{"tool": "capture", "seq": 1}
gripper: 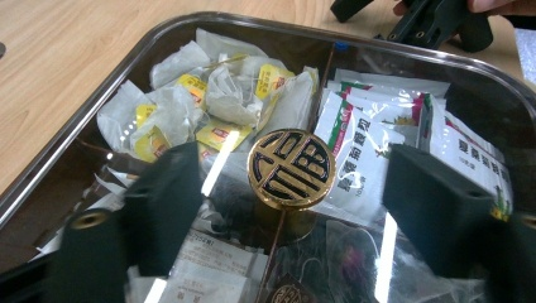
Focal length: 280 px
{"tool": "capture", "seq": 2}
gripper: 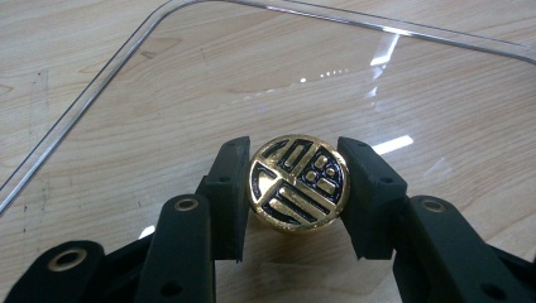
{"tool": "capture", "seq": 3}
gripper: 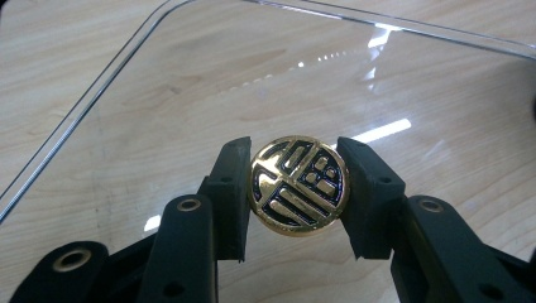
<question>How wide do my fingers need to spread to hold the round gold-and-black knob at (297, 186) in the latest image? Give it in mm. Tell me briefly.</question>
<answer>The true width of the round gold-and-black knob at (297, 186) in the latest image is 33mm.</answer>
